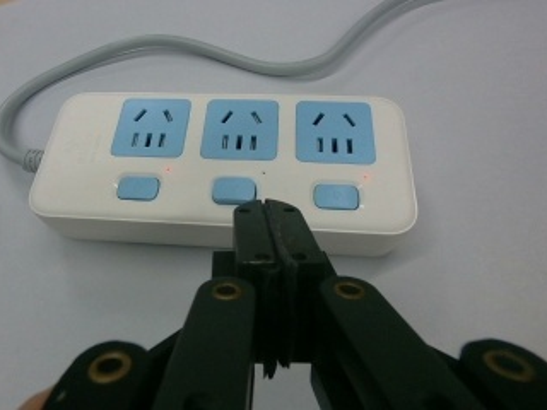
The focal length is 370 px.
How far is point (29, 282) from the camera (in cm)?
17.6
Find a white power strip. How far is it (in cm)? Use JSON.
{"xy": [158, 158], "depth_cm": 16.6}
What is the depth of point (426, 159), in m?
0.190
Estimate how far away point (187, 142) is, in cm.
16.9
